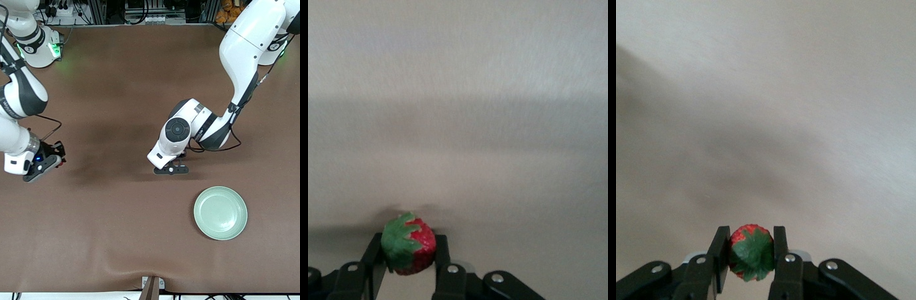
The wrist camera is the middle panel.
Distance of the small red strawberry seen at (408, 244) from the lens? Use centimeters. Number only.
13.3

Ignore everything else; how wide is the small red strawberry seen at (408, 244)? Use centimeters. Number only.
3.0

